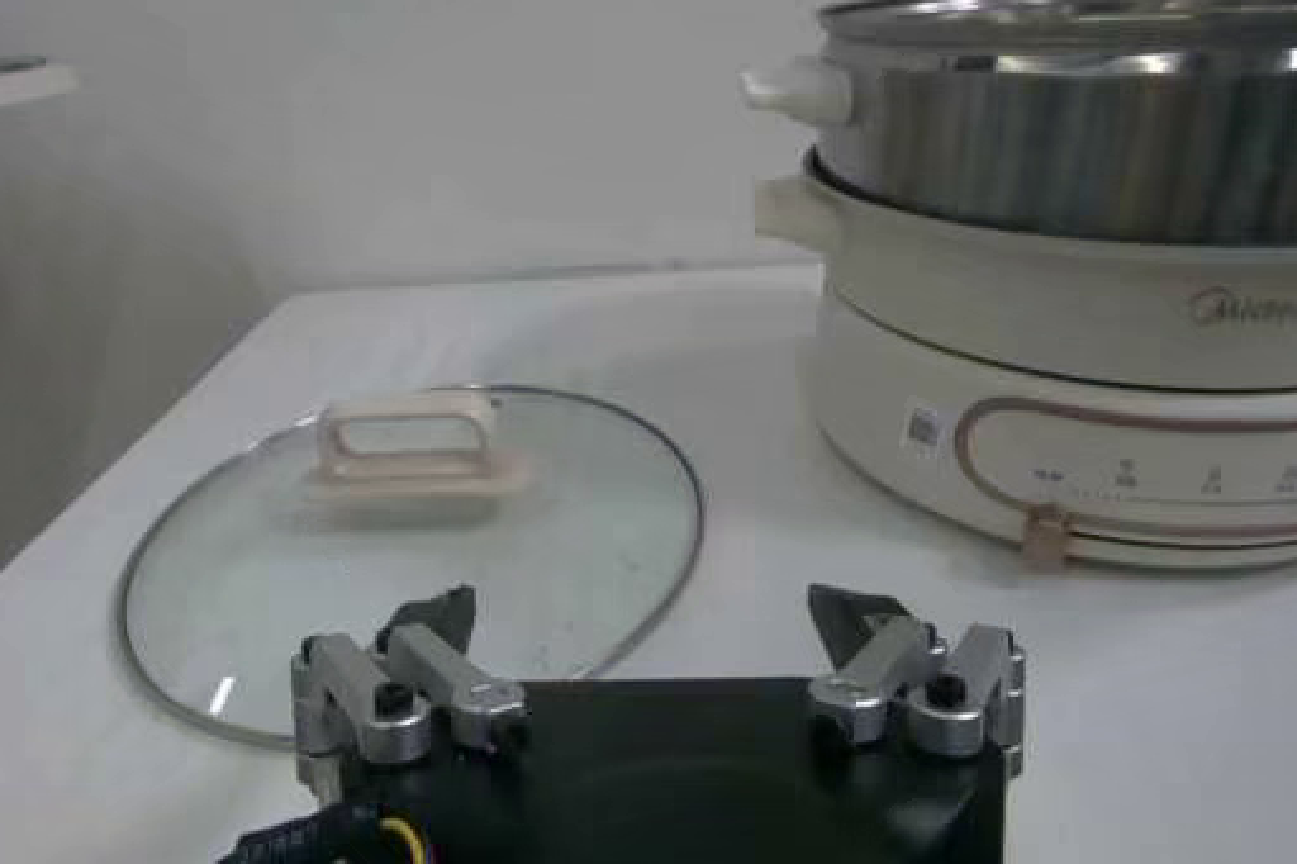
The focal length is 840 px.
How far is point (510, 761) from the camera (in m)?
0.15
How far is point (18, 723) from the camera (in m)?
0.32
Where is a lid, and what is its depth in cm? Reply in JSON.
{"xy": [386, 505], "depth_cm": 43.4}
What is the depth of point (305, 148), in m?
0.71
